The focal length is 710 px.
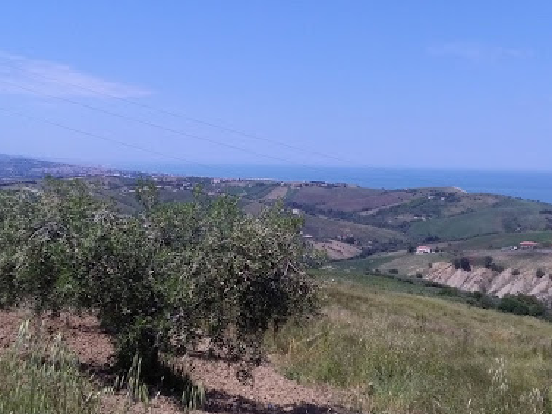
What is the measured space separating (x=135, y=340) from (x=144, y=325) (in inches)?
10.5

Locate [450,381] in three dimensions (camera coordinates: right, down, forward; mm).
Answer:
(2229, 2234, 8915)

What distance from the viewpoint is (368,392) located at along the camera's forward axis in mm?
9164

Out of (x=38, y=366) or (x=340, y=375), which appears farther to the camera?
(x=340, y=375)

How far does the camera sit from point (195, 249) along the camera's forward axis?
8.05 meters

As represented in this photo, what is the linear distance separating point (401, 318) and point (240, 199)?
11761 mm

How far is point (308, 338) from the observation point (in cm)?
1158

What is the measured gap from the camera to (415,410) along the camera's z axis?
6599 millimetres

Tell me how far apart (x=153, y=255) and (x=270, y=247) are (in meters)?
1.30

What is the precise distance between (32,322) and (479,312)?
24.6 meters

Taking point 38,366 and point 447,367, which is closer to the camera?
point 38,366

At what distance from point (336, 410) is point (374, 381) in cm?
134

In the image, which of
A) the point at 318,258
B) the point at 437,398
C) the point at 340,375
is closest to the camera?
the point at 437,398

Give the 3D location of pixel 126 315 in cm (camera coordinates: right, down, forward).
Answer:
(-160, 117, 779)

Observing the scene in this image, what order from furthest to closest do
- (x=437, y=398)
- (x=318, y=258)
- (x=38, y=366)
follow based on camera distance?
(x=318, y=258)
(x=437, y=398)
(x=38, y=366)

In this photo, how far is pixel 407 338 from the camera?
12.6 m

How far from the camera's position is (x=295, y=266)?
26.3 feet

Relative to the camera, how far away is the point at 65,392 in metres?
4.30

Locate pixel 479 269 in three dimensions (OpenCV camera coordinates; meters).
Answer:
(22.04, 6.84, 75.18)

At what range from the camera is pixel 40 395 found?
13.6ft

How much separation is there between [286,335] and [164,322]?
15.0 feet

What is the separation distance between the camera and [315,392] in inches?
364

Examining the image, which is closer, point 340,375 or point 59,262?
point 59,262
